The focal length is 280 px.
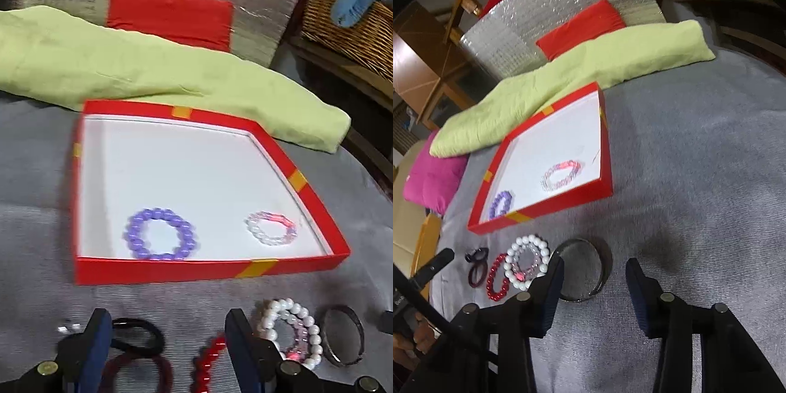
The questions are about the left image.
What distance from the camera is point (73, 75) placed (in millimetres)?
335

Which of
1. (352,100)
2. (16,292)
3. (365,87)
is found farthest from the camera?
(352,100)

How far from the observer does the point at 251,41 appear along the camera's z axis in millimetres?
923

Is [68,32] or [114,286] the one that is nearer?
[114,286]

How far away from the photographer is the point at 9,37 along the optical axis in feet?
0.92

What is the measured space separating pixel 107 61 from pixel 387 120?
3.195 ft

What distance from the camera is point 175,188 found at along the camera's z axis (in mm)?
281

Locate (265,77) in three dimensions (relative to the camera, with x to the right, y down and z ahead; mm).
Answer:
(145, -247, 523)

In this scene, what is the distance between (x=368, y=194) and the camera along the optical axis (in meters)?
0.51

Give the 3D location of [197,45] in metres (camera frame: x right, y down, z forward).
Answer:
(0.017, -0.492, 0.805)

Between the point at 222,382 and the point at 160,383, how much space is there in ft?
0.14

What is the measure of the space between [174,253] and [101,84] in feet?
0.92

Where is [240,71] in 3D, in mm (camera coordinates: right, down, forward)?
(91, -250, 509)

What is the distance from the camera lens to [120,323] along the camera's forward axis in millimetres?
160

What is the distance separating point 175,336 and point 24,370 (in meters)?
0.10

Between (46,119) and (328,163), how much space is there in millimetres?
522

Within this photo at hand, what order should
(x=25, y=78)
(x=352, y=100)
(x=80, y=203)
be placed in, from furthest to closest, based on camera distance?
(x=352, y=100) → (x=25, y=78) → (x=80, y=203)

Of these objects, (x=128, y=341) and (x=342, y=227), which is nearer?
(x=128, y=341)

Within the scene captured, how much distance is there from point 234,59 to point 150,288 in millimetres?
495

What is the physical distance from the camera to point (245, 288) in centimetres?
21.7

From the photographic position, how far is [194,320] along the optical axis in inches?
7.15

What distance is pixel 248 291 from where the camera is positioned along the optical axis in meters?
0.22

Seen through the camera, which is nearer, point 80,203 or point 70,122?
point 80,203
